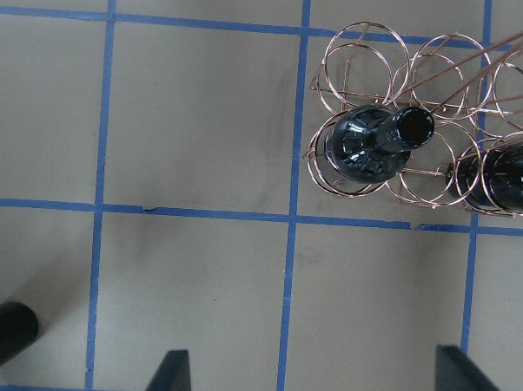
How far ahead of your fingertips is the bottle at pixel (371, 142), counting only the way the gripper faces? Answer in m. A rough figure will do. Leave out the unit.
0.18

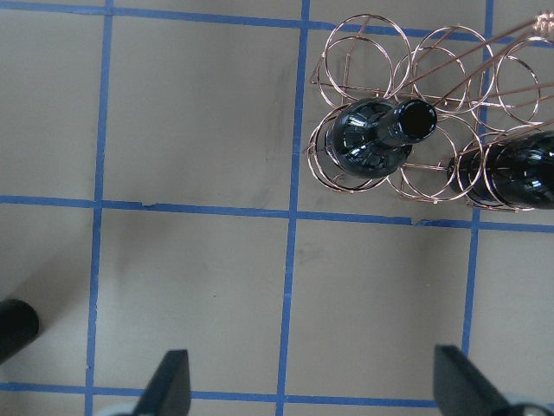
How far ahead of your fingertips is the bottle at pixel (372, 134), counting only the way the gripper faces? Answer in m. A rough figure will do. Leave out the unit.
0.17

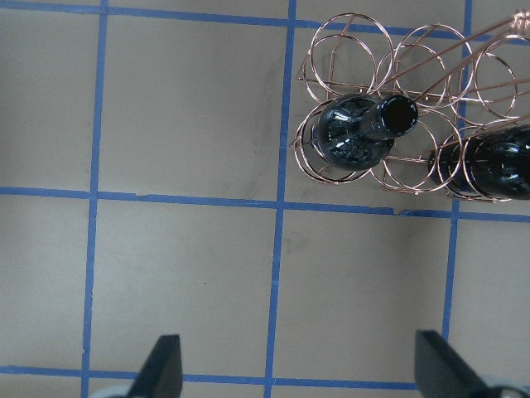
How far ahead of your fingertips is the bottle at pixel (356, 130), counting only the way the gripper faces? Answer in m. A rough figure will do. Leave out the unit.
0.17

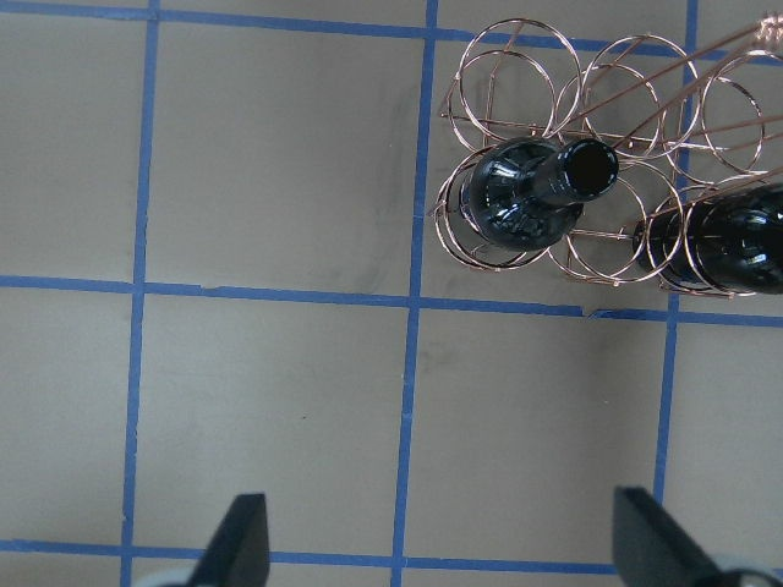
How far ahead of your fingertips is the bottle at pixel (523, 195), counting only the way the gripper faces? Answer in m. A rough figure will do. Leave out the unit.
0.17

